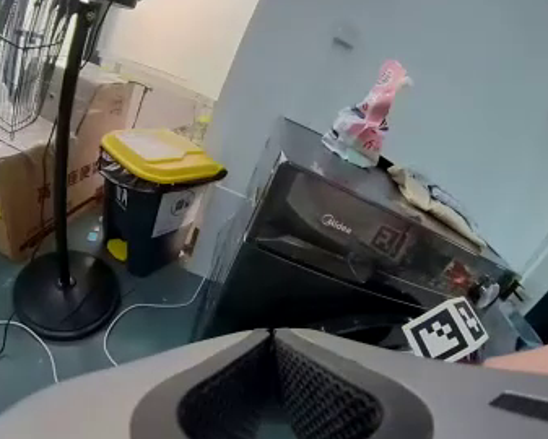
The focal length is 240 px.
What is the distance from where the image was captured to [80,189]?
986 millimetres

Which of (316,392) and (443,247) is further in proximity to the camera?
(443,247)

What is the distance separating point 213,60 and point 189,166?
0.679m

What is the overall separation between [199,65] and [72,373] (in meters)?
1.427

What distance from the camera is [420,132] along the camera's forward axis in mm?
960

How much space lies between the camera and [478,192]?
108.6 cm

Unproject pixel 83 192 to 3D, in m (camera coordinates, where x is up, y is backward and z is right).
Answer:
(0.126, -1.022, -0.937)

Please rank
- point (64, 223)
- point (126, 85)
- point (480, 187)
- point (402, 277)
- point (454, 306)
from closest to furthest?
point (454, 306), point (402, 277), point (64, 223), point (126, 85), point (480, 187)

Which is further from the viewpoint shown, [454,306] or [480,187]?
[480,187]

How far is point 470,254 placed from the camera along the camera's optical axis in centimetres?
36.7

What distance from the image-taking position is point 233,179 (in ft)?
3.494

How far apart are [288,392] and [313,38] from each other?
1058 mm

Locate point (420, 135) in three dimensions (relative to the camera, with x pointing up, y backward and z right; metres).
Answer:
(0.367, -0.968, 0.652)

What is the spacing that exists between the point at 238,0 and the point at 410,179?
119.4 centimetres

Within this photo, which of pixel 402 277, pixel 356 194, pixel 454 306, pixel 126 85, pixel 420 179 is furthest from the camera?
pixel 126 85

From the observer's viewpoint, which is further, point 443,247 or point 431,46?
point 431,46

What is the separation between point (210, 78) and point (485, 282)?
53.68 inches

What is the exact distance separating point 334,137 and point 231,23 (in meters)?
0.987

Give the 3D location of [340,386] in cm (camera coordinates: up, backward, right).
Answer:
(-5.4, -7.0, 2.2)

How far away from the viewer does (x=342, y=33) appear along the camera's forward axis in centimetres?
79.1

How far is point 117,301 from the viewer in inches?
32.72

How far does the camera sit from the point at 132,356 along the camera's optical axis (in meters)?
0.718

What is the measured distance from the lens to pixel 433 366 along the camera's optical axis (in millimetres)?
67
